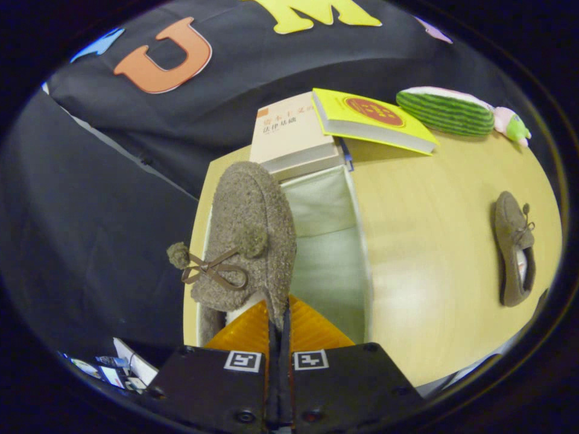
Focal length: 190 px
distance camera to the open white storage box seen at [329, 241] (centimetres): 34
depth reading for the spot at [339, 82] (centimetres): 44
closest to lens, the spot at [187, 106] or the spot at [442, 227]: spot at [442, 227]
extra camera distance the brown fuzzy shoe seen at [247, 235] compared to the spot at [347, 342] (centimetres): 5
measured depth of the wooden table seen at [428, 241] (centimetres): 27
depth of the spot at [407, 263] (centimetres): 27
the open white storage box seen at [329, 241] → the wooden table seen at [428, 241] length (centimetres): 18
